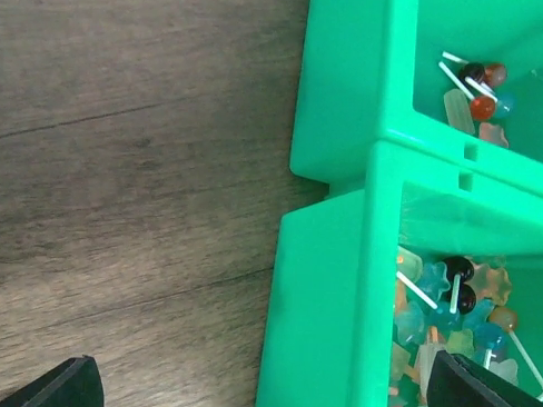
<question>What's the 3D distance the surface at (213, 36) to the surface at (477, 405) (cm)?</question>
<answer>Straight line: 17.7 cm.</answer>
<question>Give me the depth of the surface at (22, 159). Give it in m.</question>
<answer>Maybe 0.155 m.</answer>
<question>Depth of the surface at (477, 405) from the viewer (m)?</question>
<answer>I'd say 0.073 m.</answer>
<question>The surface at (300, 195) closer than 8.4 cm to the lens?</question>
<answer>No</answer>
